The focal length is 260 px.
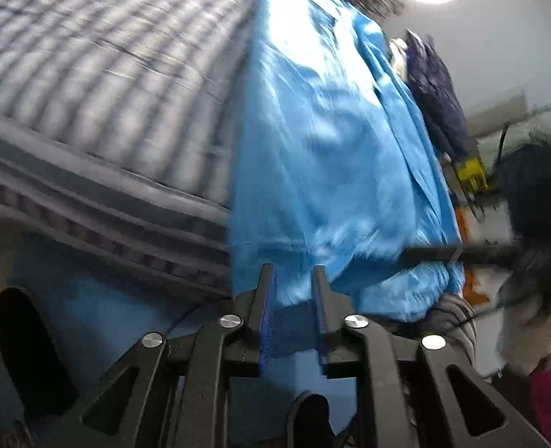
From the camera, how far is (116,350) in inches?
11.27

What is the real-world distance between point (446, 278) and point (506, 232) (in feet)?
10.95

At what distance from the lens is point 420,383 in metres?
0.05

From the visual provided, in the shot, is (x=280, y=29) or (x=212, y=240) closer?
(x=212, y=240)

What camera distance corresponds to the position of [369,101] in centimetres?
36.4

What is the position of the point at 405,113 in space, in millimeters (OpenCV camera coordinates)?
(259, -221, 428)

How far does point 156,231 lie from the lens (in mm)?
141

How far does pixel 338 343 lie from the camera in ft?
0.23

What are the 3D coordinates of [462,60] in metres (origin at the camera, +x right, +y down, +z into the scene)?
(1.497, -1.308, 1.317)

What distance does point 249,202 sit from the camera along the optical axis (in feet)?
0.49

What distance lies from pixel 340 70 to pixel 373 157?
0.14m

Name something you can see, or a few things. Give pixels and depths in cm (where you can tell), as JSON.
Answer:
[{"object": "blue garment", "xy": [332, 145]}, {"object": "checked bed cover", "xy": [97, 57], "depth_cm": 10.2}, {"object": "dark navy cloth", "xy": [435, 86], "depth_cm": 43.8}]

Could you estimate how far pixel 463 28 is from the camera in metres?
1.05

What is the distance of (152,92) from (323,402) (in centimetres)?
65.1

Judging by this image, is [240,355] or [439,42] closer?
[240,355]

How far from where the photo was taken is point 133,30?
120 mm

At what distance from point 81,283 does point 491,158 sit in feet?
9.46

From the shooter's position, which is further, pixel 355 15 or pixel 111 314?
pixel 355 15
